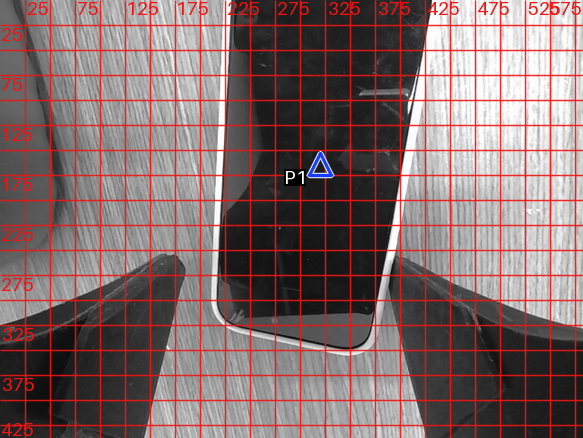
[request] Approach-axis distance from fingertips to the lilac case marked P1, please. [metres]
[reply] ~0.024 m.
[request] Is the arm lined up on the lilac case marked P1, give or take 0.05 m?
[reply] Yes.
